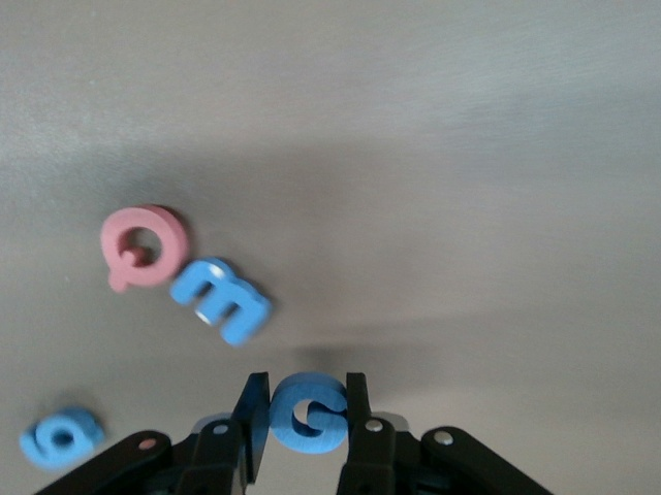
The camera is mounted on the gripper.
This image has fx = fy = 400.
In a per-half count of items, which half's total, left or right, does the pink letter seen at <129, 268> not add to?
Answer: right
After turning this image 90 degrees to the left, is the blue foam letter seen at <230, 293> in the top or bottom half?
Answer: bottom
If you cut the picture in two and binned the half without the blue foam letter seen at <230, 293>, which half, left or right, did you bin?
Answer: right
